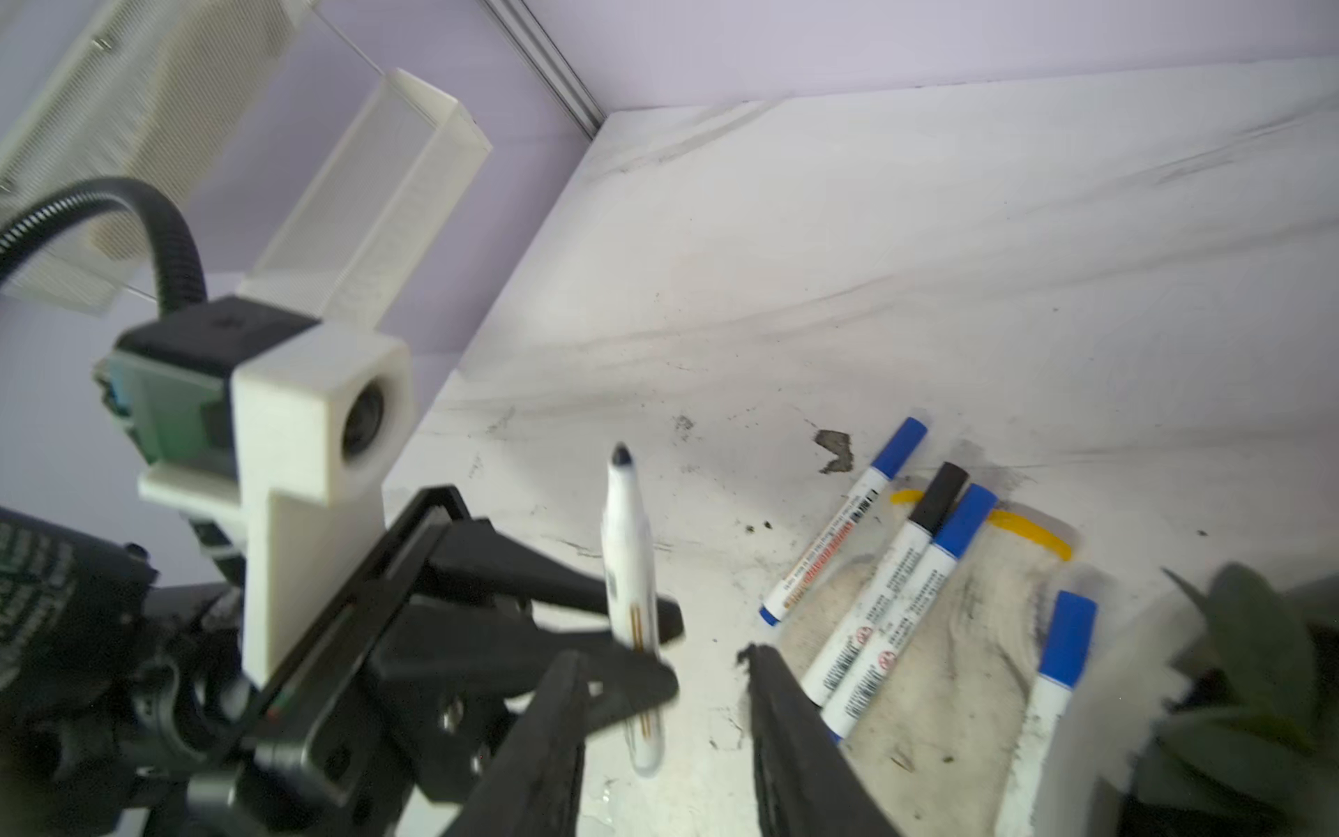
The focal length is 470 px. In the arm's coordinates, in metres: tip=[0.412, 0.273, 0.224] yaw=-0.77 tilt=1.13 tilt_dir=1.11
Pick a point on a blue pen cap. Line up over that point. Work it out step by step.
Blue pen cap: at (964, 521)
Going straight down, the gripper lands at: (868, 702)
Gap right in the picture: about 0.063 m
Gap up in the picture: about 0.069 m
Picture right, in the arm's axes = (cos(yaw), sin(yaw)) = (cos(-0.77), sin(-0.77)) = (0.718, -0.696)
Picture up, in the arm's axes = (-sin(yaw), cos(yaw)) = (0.696, 0.718)
Move = gap right * picture right + gap up * picture up = 0.063 * (0.718, -0.696) + 0.069 * (0.696, 0.718) = (0.093, 0.006) m
Goal = tip + move = (0.412, 0.273) + (0.093, 0.006) = (0.505, 0.279) m
Length of the move = sqrt(0.093^2 + 0.006^2) = 0.093 m
Already lined up (within 0.02 m)? 0.093 >= 0.02, so no
